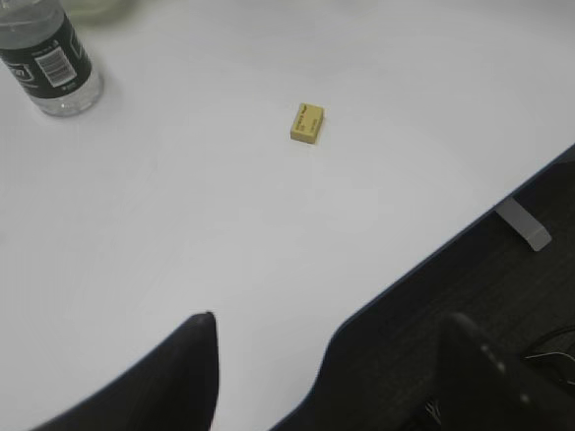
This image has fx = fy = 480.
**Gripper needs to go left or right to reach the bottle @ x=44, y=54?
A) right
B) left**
B)

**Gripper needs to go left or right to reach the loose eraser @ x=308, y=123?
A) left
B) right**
A)

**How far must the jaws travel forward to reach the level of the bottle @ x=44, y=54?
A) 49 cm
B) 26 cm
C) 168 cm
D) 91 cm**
B)

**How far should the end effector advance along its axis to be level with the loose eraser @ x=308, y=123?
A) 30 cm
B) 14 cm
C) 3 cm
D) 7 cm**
A)

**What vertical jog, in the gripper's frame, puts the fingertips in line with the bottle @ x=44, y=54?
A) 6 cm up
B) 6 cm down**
A)

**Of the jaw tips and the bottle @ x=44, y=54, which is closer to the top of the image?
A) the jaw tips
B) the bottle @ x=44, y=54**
B)

